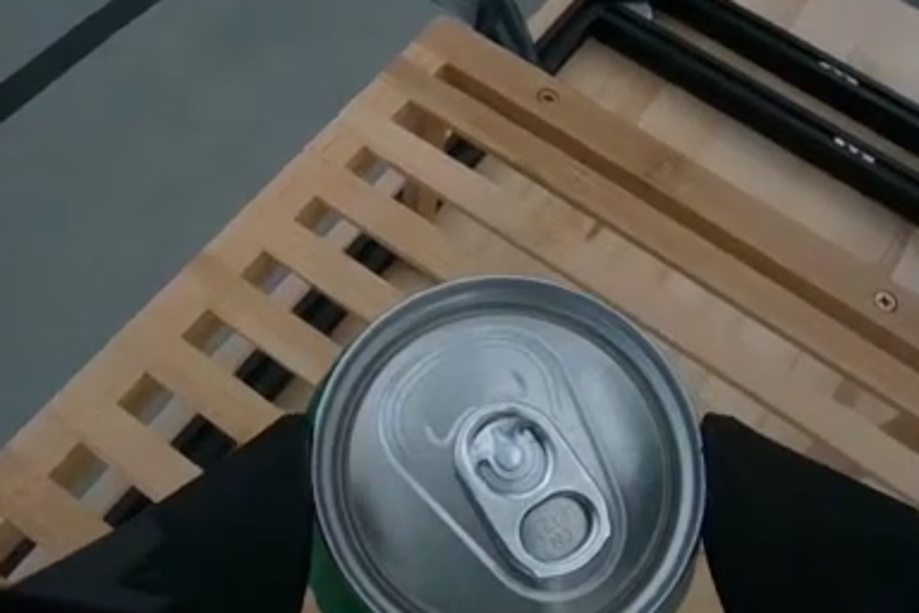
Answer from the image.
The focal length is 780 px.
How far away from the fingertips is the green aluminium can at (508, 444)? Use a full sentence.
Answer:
The gap from the gripper tips to the green aluminium can at (508, 444) is around 0.7 cm.
